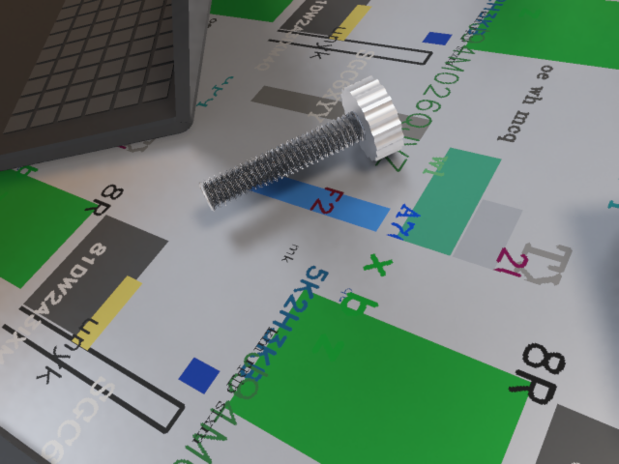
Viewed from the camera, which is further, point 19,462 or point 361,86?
point 361,86

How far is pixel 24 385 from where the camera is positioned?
248 mm

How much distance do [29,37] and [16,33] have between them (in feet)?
0.061

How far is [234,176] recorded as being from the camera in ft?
0.867

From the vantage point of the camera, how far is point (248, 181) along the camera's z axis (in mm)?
265

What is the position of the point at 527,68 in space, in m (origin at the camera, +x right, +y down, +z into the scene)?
(0.116, -0.087, 0.300)

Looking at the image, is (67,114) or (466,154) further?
(67,114)

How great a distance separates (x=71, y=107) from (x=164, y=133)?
7.3 cm

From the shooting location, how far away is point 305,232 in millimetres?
265

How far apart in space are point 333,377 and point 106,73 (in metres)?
0.265

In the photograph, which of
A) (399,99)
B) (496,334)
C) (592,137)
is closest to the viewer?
(496,334)

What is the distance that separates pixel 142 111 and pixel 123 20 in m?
0.119

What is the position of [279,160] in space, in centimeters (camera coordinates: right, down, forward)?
(-1.4, -3.3, 26.5)

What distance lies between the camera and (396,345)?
21.9cm

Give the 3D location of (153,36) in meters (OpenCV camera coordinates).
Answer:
(-0.108, -0.136, 0.391)

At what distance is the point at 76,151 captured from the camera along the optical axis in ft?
1.119

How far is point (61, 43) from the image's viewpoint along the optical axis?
0.415 meters

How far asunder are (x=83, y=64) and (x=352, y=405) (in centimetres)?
30.6

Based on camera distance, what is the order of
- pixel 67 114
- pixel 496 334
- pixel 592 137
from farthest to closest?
pixel 67 114 > pixel 592 137 > pixel 496 334

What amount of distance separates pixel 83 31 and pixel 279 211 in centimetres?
25.0

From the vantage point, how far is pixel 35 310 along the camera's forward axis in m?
0.274

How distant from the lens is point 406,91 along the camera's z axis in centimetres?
31.1
